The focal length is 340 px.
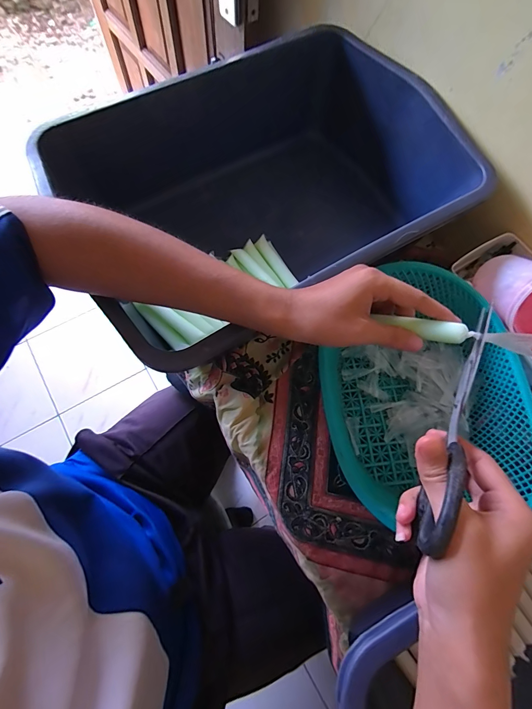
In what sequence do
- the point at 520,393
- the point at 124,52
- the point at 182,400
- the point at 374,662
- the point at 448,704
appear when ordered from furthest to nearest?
1. the point at 124,52
2. the point at 182,400
3. the point at 520,393
4. the point at 374,662
5. the point at 448,704

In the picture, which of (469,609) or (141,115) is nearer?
(469,609)

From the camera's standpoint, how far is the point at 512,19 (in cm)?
36.5

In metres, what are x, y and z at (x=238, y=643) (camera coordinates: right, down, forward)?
(-0.038, 0.399, 0.465)

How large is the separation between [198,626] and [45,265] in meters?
0.472

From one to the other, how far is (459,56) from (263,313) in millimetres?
440

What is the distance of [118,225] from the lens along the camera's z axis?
287 mm

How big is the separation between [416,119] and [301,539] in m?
0.586

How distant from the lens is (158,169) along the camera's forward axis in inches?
20.61

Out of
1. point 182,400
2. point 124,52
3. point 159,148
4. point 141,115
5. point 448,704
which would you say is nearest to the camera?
point 448,704

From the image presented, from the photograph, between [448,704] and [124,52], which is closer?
[448,704]

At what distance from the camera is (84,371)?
46.60 inches

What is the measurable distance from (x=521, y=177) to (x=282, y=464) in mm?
467

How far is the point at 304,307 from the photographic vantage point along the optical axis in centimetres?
28.6

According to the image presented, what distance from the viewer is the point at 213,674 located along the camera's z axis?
1.472 ft

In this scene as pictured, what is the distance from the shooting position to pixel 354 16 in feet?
1.700

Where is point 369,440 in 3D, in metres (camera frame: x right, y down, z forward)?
(0.137, 0.113, 0.446)

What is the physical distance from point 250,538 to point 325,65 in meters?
0.742

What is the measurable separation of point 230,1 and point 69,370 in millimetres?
1094

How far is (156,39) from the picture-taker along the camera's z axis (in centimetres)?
88.1

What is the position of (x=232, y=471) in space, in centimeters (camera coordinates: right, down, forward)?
(-10.7, 37.3, 107.6)

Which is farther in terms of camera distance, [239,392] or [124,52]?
[124,52]

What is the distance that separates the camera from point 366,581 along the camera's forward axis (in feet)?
1.289
